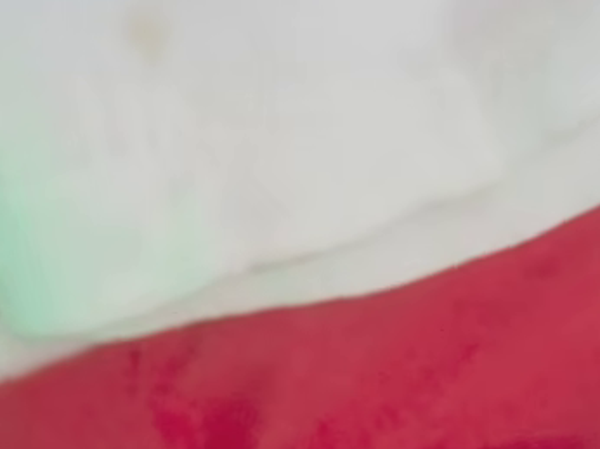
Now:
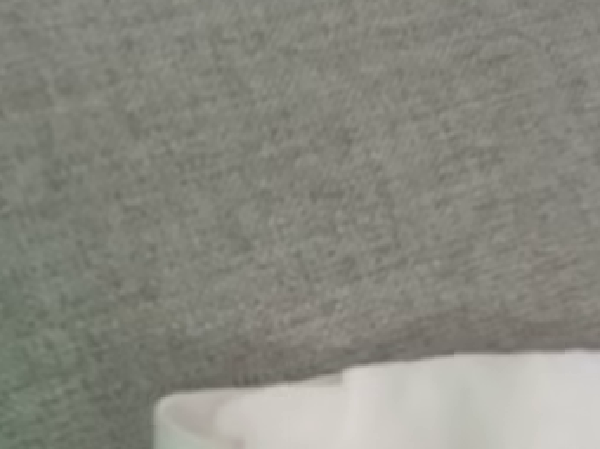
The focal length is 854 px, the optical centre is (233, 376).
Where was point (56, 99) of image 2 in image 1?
out of view
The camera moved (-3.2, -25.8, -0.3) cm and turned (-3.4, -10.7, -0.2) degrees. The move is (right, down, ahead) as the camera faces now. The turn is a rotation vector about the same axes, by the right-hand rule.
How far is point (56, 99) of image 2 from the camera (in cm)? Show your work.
Match in image 1: out of view, so can't triangulate
Estimated depth ~ 10.4 cm
